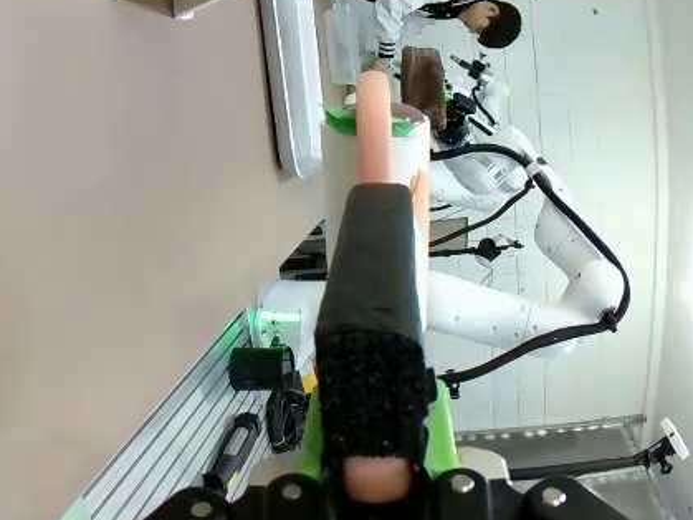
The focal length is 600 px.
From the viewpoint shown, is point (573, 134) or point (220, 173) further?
point (573, 134)

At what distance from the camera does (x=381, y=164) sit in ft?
0.56

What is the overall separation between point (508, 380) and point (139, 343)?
4.09m

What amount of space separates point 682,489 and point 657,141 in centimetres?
227.1

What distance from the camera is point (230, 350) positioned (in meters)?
1.03

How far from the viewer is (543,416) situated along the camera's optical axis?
4.30 m

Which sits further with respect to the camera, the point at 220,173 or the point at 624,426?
the point at 624,426

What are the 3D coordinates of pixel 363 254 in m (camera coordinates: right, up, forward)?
(0.003, 0.001, 0.125)

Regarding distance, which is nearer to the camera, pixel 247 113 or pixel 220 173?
pixel 220 173

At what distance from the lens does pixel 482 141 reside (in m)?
1.31

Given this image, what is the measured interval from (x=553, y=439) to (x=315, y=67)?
13.397ft

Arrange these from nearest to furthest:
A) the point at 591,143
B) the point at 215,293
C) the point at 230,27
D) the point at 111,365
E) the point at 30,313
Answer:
1. the point at 30,313
2. the point at 111,365
3. the point at 215,293
4. the point at 230,27
5. the point at 591,143

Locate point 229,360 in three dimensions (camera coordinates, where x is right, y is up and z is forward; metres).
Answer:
(-0.203, -0.175, 1.022)

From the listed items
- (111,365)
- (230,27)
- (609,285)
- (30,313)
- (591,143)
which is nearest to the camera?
(30,313)

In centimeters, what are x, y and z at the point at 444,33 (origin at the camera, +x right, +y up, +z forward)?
(65.6, 149.1, 375.9)

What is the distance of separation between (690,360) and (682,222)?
2.797 ft

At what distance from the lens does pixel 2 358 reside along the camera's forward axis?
299 millimetres

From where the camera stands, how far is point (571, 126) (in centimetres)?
370.9

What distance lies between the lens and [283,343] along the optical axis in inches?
46.00

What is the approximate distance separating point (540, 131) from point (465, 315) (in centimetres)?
302.1

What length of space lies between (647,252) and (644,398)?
114.3cm

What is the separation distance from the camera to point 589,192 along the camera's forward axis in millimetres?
3783

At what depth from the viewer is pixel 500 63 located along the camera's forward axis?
371.8cm
